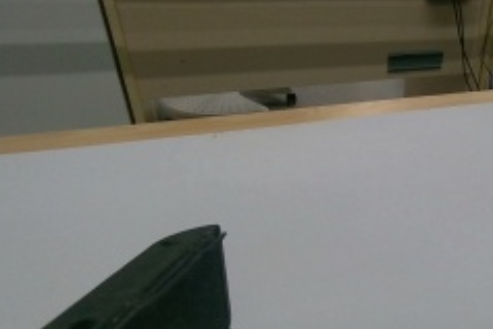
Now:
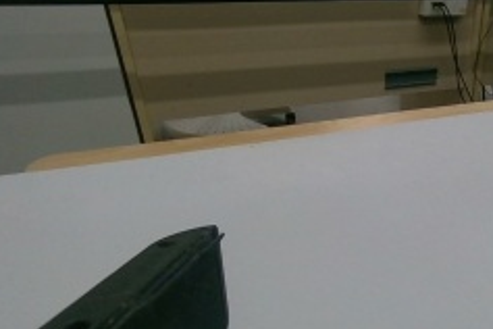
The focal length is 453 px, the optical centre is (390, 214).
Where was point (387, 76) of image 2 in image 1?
[391, 58]
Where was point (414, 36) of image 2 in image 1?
[420, 17]
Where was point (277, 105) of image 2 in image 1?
[277, 85]
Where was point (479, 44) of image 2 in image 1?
[488, 28]
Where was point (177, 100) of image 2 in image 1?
[170, 78]
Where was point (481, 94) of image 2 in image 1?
[488, 81]
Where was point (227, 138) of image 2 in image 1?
[197, 124]
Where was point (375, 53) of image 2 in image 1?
[378, 34]
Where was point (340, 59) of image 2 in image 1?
[341, 39]
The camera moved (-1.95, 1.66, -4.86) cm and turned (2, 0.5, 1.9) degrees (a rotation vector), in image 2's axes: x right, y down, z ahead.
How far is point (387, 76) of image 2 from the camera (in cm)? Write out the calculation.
Same point in image 1: (391, 58)
Lens distortion: small
Without the rotation = (391, 58) rotated by (-2, -0.5, -1.9) degrees = (382, 76)
Shift in x = 382 - 387 = -5 px, too small to triangulate
Depth ≈ 160.6 cm
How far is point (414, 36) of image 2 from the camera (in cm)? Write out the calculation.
Same point in image 1: (420, 17)
Lens distortion: small
Without the rotation = (420, 17) rotated by (-2, -0.5, -1.9) degrees = (409, 35)
Shift in x = 409 - 414 = -5 px, too small to triangulate
Depth ≈ 157.1 cm
